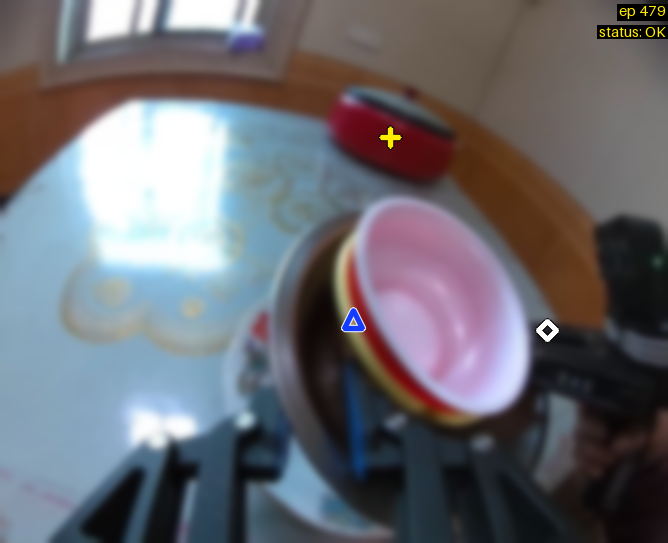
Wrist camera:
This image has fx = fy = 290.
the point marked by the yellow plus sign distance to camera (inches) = 22
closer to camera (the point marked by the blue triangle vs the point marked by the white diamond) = point marked by the blue triangle
